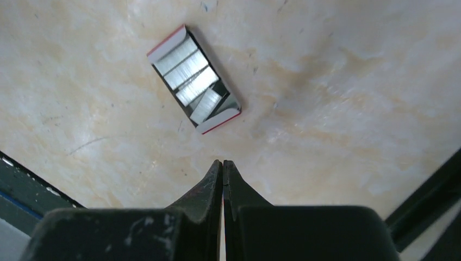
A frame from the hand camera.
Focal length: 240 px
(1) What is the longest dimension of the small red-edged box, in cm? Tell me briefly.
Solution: Roughly 7.3 centimeters.
